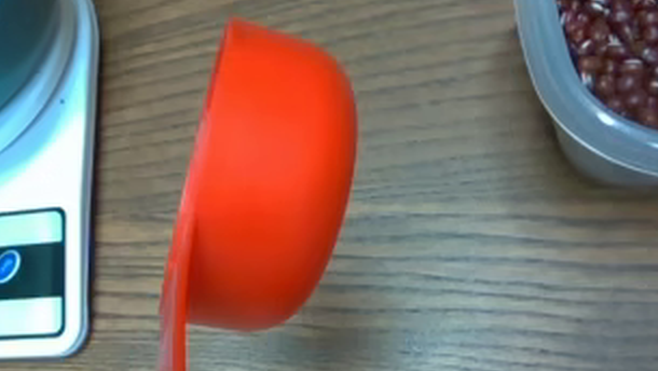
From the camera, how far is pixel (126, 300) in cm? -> 29.5
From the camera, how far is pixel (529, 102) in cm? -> 31.3
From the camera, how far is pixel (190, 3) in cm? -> 34.7
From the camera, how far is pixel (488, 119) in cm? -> 31.2
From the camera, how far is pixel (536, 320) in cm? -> 28.1
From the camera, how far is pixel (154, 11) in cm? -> 34.8
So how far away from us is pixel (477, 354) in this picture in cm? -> 27.8
